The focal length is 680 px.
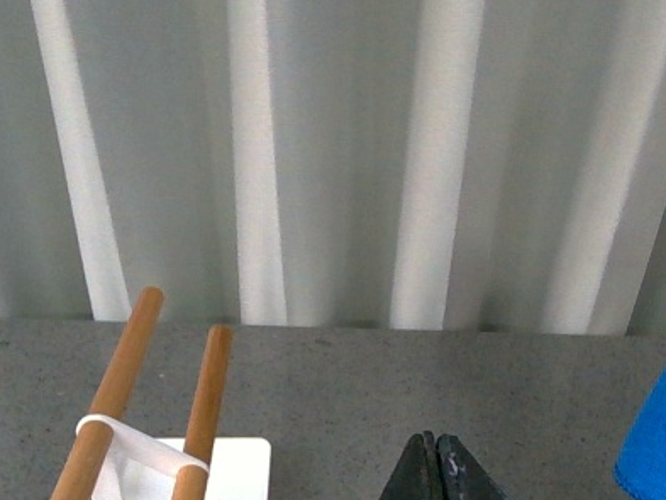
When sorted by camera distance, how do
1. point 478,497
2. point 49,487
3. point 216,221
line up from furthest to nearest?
point 216,221 > point 49,487 > point 478,497

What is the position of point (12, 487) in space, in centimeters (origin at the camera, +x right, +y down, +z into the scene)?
(-21.6, 16.0, 45.0)

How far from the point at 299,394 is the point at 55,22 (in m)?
0.328

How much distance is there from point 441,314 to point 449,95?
206 millimetres

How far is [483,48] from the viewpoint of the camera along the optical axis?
52.3 cm

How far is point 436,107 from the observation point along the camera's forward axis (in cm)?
54.3

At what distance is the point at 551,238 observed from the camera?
0.633 metres

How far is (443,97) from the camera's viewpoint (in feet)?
1.764

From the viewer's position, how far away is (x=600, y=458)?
484 millimetres

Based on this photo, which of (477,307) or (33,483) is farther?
(477,307)

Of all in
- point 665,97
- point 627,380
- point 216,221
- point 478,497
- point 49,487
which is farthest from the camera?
point 216,221

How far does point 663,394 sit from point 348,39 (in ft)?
1.235

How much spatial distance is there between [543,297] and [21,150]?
501 millimetres

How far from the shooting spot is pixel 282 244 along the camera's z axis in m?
0.592

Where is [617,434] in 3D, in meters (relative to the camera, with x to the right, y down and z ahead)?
(0.223, 0.144, 0.508)

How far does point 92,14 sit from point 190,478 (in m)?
0.357

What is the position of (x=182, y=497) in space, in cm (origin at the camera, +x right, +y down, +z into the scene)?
(-6.7, 11.0, 29.3)

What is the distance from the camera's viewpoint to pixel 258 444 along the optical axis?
47.9cm

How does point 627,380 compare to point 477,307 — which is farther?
point 477,307

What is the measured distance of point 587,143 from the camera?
0.580 meters

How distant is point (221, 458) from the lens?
0.467 m

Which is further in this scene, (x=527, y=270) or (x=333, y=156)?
(x=527, y=270)

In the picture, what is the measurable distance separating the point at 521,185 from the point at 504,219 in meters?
0.034
